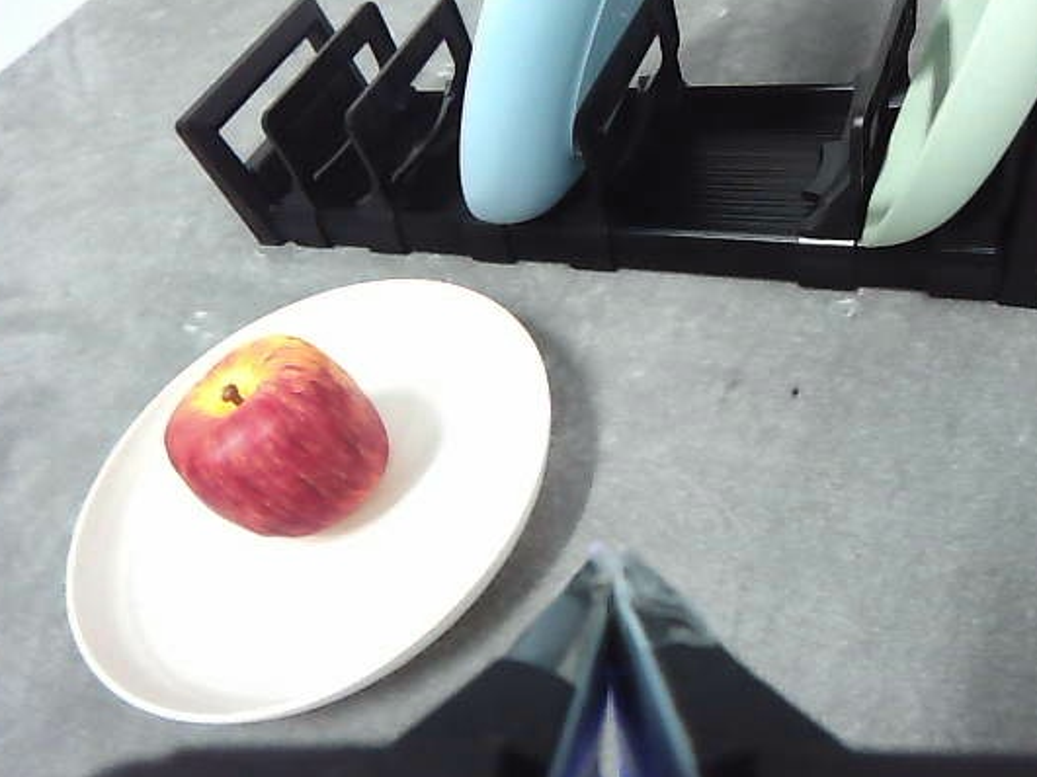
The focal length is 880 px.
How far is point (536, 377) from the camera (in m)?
0.343
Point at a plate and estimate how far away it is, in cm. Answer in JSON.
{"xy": [204, 619], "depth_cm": 33.6}
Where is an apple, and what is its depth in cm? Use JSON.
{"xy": [278, 440], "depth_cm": 30.6}
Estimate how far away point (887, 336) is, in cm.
34.1
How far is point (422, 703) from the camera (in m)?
0.299
